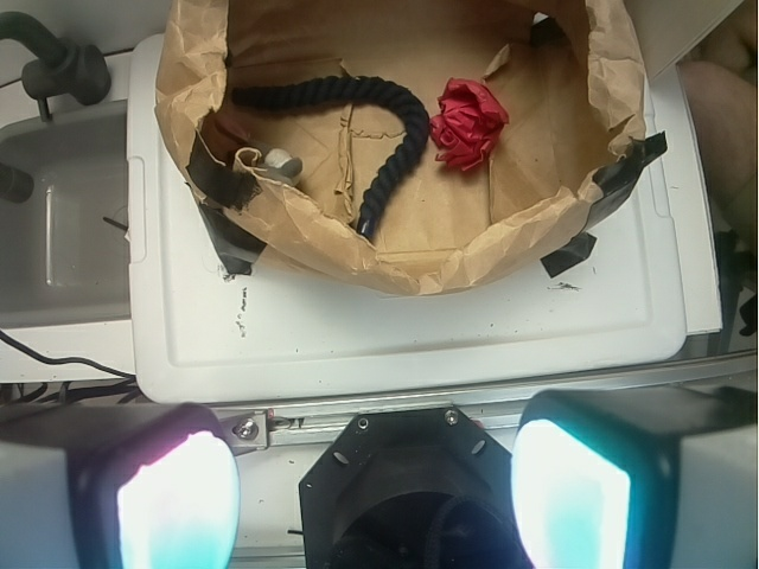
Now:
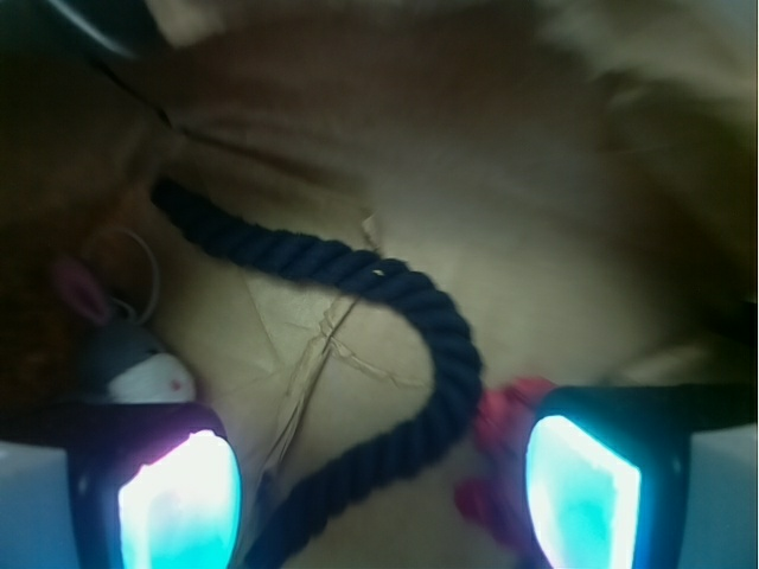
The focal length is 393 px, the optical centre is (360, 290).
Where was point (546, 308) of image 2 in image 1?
[441, 72]
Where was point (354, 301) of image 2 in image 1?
[352, 105]
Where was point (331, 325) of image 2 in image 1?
[346, 120]
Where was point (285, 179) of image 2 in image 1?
[292, 68]
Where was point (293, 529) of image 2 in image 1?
[371, 211]
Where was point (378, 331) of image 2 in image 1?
[369, 116]
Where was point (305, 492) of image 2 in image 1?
[369, 195]
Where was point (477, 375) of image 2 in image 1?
[422, 108]
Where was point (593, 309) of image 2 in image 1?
[462, 63]
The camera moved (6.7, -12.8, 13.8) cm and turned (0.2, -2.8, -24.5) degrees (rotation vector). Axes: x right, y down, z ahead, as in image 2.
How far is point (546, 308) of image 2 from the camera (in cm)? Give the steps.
Same point in image 1: (441, 72)
Lens distortion: small
Without the rotation = (441, 72) rotated by (-0.2, 2.8, 24.5) degrees = (545, 128)
Disparity in y = 128 − 308 = -180 px
Pixels from centre = 128 − 290 = -162 px
Depth = (focal length × move down − pixels from centre × move ahead) ÷ disparity = (393 × (-12.8) − (-162) × 13.8) ÷ (-180) = (-5030.4 − (-2235.6)) ÷ (-180) = -2794.8 ÷ (-180) = 15.5 cm
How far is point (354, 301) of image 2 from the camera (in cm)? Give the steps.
Same point in image 1: (352, 105)
Lens distortion: small
Without the rotation = (352, 105) rotated by (-0.2, 2.8, 24.5) degrees = (448, 123)
Disparity in y = 123 − 301 = -178 px
Pixels from centre = 123 − 290 = -167 px
Depth = (focal length × move down − pixels from centre × move ahead) ÷ disparity = (393 × (-12.8) − (-167) × 13.8) ÷ (-178) = (-5030.4 − (-2304.6)) ÷ (-178) = -2725.8 ÷ (-178) = 15.3 cm
